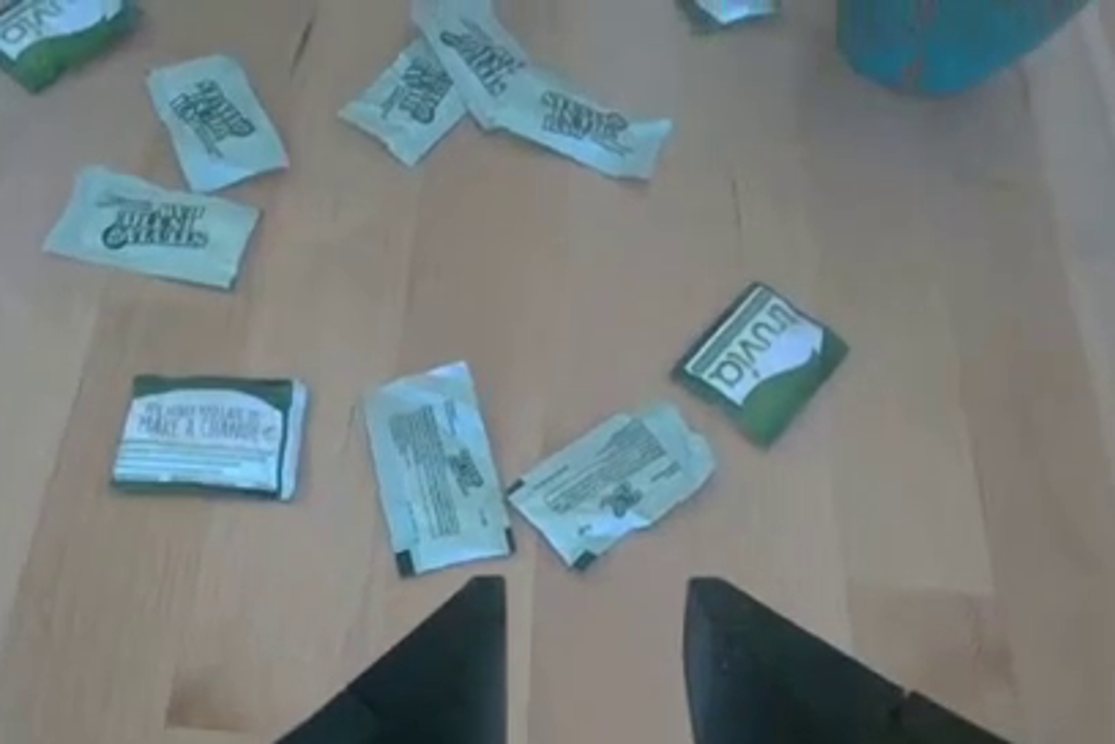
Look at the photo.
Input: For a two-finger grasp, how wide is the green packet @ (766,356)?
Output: Around 40 mm across.
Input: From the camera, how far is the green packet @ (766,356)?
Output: I'd estimate 293 mm.
